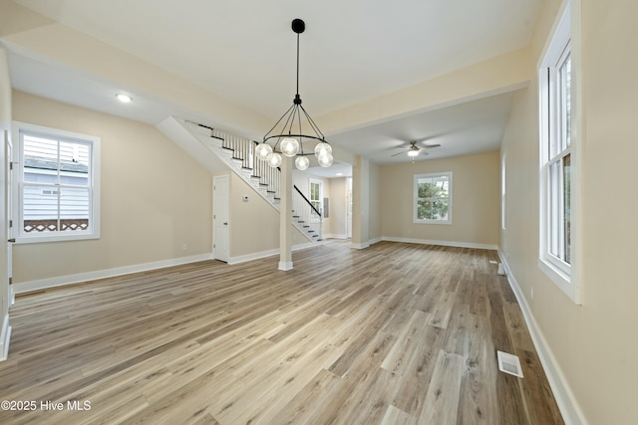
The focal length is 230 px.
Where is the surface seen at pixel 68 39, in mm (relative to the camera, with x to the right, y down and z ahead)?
(-2595, -1795, 2379)

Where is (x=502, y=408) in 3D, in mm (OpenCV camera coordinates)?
(1182, 1262, 1478)

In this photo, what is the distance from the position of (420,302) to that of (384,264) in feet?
7.03

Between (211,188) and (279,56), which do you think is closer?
(279,56)

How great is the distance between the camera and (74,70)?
2.47 metres

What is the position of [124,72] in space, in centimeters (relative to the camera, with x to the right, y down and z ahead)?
(-231, -167, 273)

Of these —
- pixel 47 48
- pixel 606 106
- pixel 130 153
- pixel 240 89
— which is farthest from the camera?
pixel 130 153

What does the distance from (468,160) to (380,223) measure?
143 inches

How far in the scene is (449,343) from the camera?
2205 mm

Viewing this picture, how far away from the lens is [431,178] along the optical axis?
26.9ft

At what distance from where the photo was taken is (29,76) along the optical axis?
3.05 m

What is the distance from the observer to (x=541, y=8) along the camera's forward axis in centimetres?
209

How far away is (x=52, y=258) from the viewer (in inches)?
149

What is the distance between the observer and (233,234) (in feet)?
17.9

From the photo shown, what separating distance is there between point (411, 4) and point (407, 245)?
7.06m

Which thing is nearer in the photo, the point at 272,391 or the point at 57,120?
the point at 272,391

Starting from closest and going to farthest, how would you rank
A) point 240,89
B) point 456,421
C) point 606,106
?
point 606,106, point 456,421, point 240,89

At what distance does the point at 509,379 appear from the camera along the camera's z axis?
1.73 meters

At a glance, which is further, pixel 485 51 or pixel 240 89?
pixel 240 89

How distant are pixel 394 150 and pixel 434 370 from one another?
595 cm

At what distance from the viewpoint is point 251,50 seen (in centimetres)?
266

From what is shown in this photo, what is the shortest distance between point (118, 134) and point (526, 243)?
268 inches

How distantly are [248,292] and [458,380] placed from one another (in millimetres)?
2836
